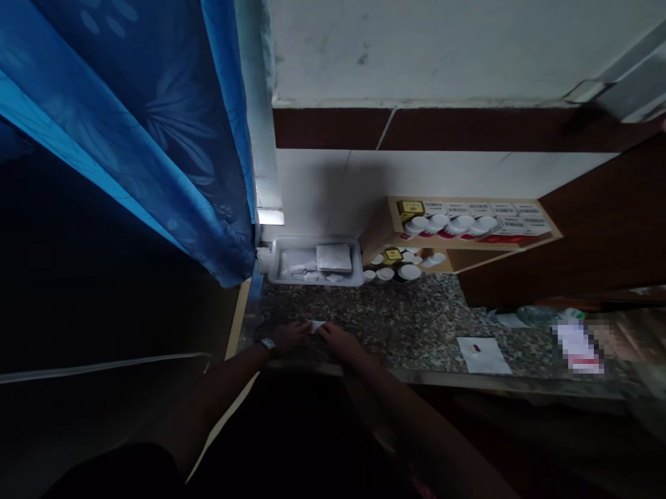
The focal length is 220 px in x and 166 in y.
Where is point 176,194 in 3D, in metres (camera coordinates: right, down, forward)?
(-0.286, -0.134, 0.350)

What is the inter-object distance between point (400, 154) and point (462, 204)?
20.6 cm

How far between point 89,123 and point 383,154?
401mm

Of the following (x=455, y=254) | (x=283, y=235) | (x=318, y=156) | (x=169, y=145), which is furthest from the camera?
(x=455, y=254)

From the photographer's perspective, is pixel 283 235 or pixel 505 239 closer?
pixel 505 239

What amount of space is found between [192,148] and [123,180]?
166mm

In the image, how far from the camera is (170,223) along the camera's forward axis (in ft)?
1.259

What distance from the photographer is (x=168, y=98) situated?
155 mm

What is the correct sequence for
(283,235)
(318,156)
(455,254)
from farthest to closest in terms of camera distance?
(455,254), (283,235), (318,156)

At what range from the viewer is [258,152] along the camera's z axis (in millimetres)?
433

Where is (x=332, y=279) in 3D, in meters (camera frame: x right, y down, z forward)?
(-0.007, 0.123, 0.681)

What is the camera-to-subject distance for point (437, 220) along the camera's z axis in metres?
0.482

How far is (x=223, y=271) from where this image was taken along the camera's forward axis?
69.3 centimetres

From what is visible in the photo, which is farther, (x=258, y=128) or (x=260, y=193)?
(x=260, y=193)

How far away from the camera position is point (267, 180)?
0.518 metres

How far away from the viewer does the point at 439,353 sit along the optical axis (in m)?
0.632

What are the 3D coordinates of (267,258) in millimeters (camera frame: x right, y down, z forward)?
(-206, 36, 659)

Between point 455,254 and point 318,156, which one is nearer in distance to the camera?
point 318,156

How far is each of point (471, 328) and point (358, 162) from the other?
0.649 meters

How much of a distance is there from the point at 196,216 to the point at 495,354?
0.857 meters

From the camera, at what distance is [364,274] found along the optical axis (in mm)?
640

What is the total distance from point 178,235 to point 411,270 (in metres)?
0.599

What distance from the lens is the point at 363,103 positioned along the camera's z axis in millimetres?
302
